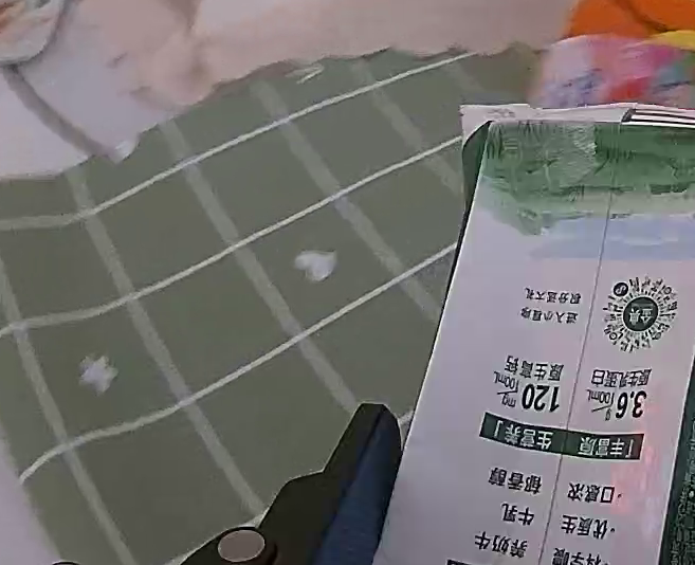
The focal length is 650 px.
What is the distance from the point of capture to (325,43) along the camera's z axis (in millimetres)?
320

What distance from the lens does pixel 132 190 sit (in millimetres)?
272

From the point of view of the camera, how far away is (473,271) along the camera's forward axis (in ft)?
0.366

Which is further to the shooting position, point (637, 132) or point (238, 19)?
point (238, 19)

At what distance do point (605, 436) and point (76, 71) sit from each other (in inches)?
12.45

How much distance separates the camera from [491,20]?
1.124 feet

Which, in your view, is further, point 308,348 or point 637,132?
point 308,348

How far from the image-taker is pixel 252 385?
0.231 metres

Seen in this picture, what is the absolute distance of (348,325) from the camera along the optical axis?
0.810ft

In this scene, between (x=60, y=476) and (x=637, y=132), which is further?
(x=60, y=476)

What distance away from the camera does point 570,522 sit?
8.8 centimetres

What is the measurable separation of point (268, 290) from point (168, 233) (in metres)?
0.050

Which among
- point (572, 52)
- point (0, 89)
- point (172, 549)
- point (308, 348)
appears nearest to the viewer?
point (172, 549)

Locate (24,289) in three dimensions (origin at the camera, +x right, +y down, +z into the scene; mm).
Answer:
(-125, 4, 227)

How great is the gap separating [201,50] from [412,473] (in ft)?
0.871

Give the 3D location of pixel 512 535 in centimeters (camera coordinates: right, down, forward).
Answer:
(2.3, 3.8, 9.1)

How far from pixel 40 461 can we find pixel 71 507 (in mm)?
18

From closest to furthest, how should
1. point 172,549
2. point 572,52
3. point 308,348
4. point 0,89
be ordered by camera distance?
point 172,549 → point 308,348 → point 572,52 → point 0,89

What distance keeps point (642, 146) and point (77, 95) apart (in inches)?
11.21

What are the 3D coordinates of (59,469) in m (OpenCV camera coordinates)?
(-0.097, 0.059, 0.191)

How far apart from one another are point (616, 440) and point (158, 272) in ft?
0.658

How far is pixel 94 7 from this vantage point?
0.336 metres

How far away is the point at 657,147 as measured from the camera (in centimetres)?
10.2
